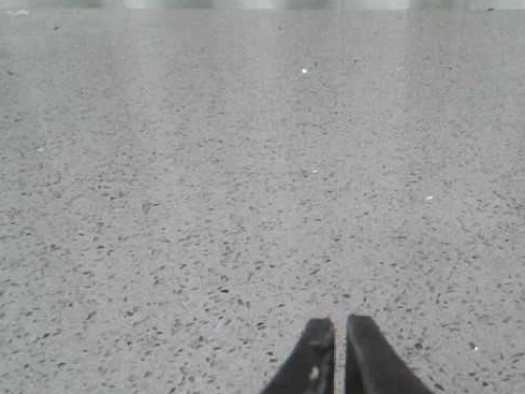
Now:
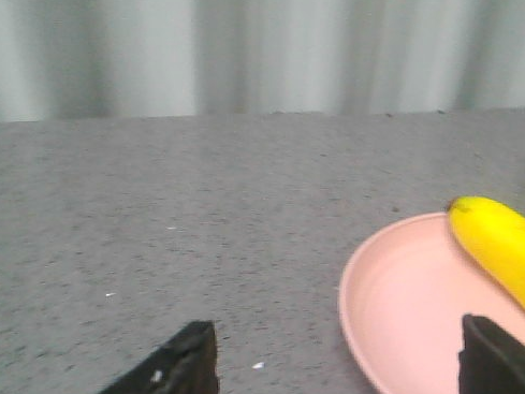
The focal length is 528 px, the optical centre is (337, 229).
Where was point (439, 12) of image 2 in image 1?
out of view
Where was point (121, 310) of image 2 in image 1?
[362, 111]
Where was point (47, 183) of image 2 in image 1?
[291, 43]
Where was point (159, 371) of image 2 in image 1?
on the gripper
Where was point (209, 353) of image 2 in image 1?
on the gripper
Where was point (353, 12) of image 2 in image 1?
out of view
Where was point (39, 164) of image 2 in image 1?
[283, 34]
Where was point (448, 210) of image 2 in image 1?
out of view
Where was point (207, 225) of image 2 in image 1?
[433, 72]
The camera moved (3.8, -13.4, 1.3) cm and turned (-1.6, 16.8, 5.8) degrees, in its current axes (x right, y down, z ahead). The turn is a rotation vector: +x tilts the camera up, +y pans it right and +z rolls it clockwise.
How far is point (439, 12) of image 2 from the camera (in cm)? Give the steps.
Same point in image 1: out of view, so can't triangulate
Estimated depth: about 55.8 cm
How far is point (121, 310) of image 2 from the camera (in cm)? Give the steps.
Same point in image 1: (362, 111)
Lens distortion: small
Without the rotation = (362, 111) rotated by (1.6, -16.8, -5.8) degrees = (191, 97)
Shift in y = 97 - 310 = -213 px
Pixels from centre = 97 - 229 = -132 px
Depth = (focal length * move down - pixels from centre * move ahead) / shift = (528 * (-13.4) - (-132) * 1.3) / (-213) = (-7075.2 - (-171.6)) / (-213) = -6903.6 / (-213) = 32.4 cm
